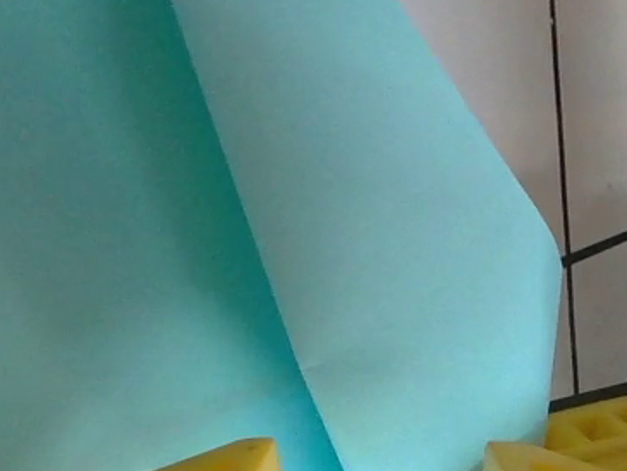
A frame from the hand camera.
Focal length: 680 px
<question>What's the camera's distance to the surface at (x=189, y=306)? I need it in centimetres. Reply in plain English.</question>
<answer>It's roughly 12.1 centimeters from the lens.</answer>
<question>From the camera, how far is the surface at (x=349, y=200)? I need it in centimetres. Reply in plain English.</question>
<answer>The surface at (x=349, y=200) sits about 11.1 centimeters away.</answer>
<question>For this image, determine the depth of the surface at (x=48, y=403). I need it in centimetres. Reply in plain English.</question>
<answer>Estimated at 10.5 centimeters.</answer>
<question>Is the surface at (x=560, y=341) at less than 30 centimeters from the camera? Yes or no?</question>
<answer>yes</answer>
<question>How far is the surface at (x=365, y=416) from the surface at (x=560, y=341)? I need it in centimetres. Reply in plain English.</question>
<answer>Just about 12.2 centimeters.</answer>
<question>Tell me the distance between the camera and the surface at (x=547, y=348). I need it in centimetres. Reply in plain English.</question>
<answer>Maybe 12.4 centimeters.</answer>
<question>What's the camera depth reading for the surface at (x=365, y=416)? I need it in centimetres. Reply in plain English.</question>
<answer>The depth is 12.1 centimeters.</answer>
